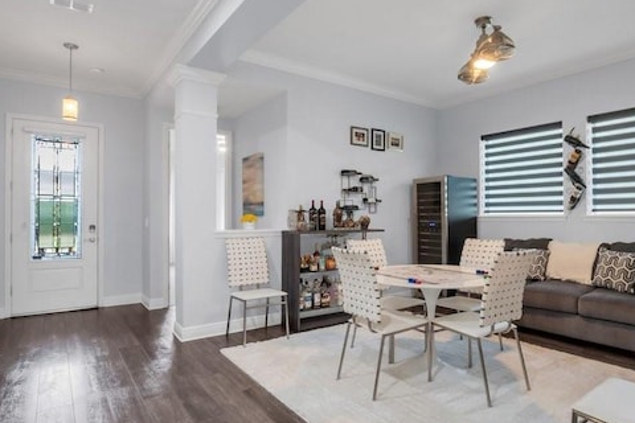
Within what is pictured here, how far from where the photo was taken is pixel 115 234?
18.1 feet

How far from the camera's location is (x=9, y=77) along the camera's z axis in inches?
194

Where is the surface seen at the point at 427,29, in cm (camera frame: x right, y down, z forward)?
(99, -162, 359)

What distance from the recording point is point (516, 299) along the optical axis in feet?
8.65

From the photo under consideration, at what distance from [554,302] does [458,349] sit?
1.06m

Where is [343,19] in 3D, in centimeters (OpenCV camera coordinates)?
(23, -162, 344)

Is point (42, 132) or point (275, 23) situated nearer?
point (275, 23)

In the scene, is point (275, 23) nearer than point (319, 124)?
Yes

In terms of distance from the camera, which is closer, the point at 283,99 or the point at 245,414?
the point at 245,414

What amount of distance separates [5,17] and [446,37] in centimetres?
373

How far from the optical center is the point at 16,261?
16.5 feet

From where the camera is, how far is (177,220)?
13.5 ft

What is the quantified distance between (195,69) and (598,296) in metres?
4.21

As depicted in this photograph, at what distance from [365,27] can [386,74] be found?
4.19 feet

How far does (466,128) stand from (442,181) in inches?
40.8

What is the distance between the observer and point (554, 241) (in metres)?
4.35

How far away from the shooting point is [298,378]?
2.94 m

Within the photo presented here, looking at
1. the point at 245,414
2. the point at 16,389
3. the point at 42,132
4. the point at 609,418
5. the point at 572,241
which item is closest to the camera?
the point at 609,418

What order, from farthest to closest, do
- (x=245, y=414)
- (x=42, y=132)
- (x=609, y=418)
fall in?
(x=42, y=132) → (x=245, y=414) → (x=609, y=418)

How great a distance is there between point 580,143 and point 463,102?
1.75 m

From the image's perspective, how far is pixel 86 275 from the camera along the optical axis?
536cm

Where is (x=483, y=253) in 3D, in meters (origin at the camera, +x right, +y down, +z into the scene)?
(1.61, 0.40, 3.83)

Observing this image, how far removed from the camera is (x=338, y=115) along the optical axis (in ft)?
16.1
